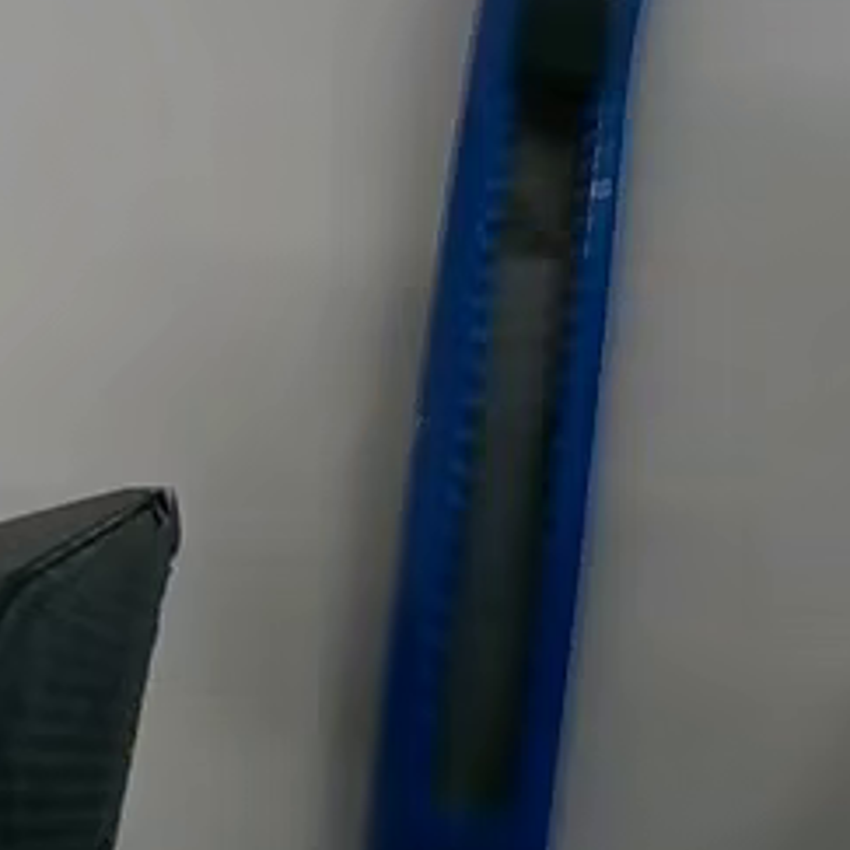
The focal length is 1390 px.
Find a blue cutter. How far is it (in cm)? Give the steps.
Pixel: (515, 341)
Edges: (431, 334), (601, 353)
Apparent span = √((601 − 431)² + (353 − 334)²) = 171 px
True span ≈ 1.5 cm
Depth = focal length × true span / apparent span = 1390 × 1.5 / 171 = 12.2 cm
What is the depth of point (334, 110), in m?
0.125
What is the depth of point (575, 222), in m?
0.121
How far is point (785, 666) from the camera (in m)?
0.114
